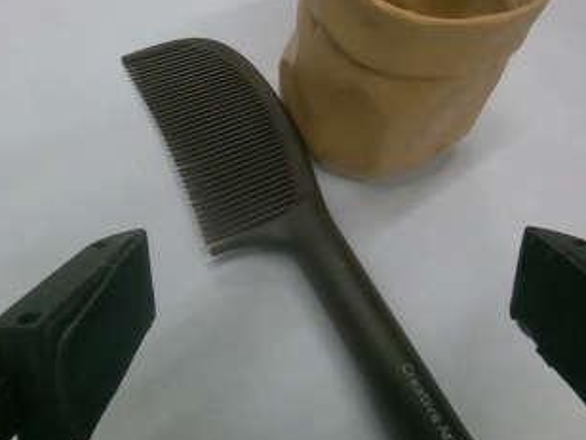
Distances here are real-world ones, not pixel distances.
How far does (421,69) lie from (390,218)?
0.219 ft

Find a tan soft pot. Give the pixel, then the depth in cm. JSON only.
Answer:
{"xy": [406, 79], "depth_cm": 12.2}

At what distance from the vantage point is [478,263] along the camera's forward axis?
167 millimetres

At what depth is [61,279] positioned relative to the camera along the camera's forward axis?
0.233ft

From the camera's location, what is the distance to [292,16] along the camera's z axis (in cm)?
21.6

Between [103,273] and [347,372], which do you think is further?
[347,372]

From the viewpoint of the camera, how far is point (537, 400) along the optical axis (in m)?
0.145

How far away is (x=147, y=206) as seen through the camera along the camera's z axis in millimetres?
153

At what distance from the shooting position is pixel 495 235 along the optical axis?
0.573 feet

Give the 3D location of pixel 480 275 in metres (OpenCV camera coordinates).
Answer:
(0.075, 0.022, 0.164)

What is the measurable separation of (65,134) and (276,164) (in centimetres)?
8.4

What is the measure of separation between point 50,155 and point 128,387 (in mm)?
92

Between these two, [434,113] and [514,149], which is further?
[514,149]

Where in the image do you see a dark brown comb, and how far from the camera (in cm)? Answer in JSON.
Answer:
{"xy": [240, 153], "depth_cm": 15.9}

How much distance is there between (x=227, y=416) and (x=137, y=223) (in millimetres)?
73

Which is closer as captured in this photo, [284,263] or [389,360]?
[389,360]

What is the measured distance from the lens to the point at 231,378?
132mm

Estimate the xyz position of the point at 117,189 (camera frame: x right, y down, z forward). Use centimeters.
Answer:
(-6.6, -1.1, 15.4)

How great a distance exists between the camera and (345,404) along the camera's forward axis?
5.27 inches
